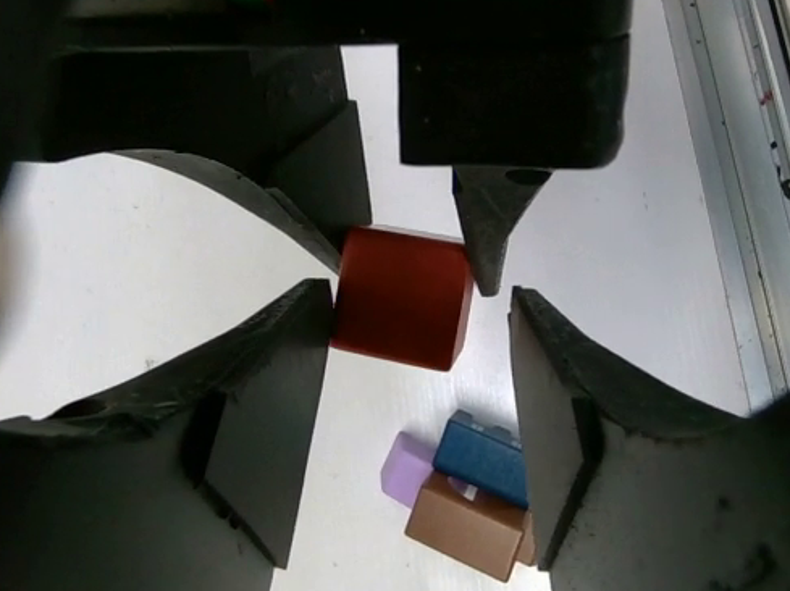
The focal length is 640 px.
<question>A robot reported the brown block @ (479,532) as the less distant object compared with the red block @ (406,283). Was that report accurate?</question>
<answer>No.</answer>
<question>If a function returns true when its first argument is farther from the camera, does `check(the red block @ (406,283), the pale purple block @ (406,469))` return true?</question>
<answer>No.</answer>
